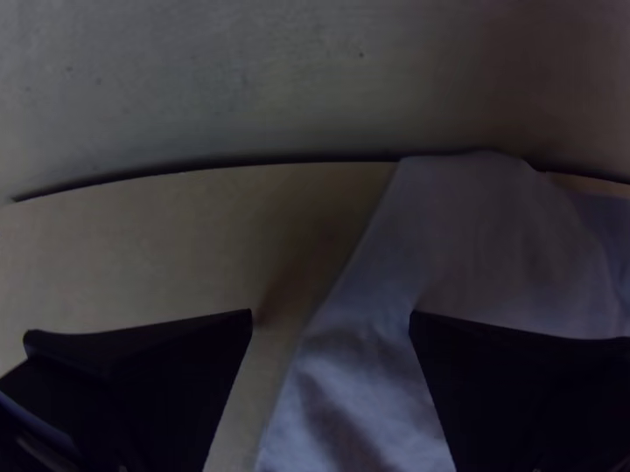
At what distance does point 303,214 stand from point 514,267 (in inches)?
4.10

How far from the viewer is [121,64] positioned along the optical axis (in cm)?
10.0

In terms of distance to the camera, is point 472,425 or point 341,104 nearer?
point 472,425

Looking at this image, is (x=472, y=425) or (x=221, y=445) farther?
(x=221, y=445)

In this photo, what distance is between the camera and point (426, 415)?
4.10 inches

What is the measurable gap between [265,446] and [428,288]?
97 millimetres

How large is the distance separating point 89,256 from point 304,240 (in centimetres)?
12.3

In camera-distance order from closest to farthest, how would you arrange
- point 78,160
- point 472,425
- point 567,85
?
point 472,425 < point 567,85 < point 78,160

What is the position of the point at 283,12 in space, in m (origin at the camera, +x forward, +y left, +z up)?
(0.089, 0.013, 0.083)

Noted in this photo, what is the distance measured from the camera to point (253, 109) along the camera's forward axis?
0.14m

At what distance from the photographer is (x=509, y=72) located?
10.3cm

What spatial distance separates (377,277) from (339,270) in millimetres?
17

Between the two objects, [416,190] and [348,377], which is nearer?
[348,377]

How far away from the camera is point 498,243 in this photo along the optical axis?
12.4 centimetres

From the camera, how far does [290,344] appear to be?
0.393ft

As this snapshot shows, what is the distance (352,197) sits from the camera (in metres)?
0.14

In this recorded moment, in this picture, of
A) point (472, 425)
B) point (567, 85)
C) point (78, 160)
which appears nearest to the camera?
point (472, 425)

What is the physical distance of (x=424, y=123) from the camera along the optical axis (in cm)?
14.3

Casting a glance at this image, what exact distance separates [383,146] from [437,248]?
7.0 centimetres

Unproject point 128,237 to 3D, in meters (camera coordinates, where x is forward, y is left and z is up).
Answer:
(0.138, 0.099, 0.000)

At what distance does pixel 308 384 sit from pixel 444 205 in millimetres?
98

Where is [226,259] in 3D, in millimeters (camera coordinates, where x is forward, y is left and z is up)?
(132, 40, -10)

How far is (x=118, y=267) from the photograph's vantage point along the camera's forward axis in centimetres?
13.3
